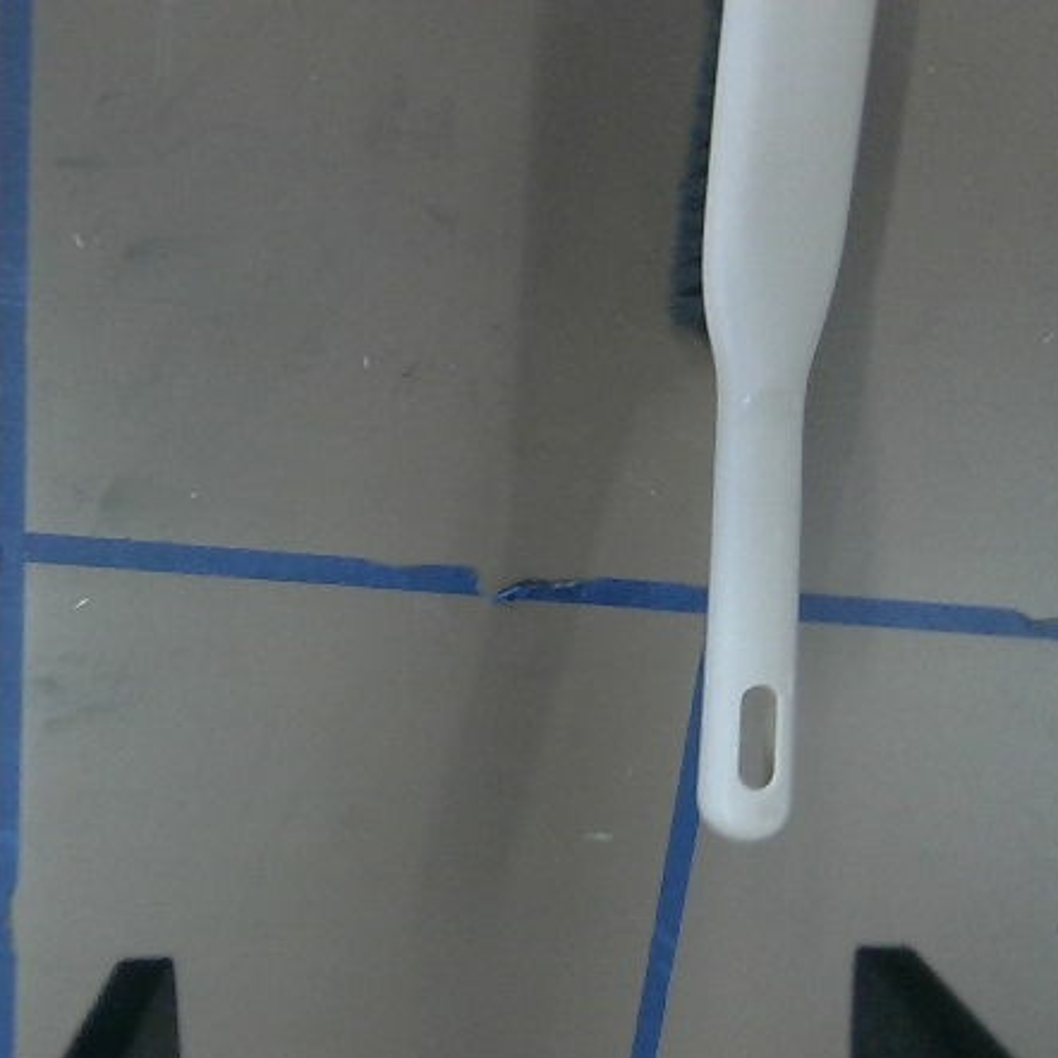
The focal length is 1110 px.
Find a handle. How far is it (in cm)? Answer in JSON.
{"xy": [752, 563], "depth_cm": 30.8}
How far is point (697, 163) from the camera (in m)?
0.341
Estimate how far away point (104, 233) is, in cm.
33.9
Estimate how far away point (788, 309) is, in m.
0.304
